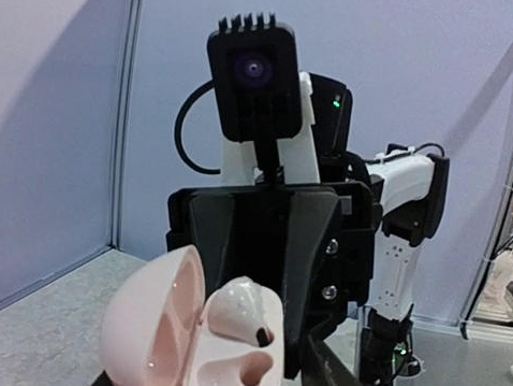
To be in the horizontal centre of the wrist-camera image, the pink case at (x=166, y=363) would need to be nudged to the right.
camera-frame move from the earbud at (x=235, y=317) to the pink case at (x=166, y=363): 0.6 inches to the left, 0.2 inches down and 0.5 inches back
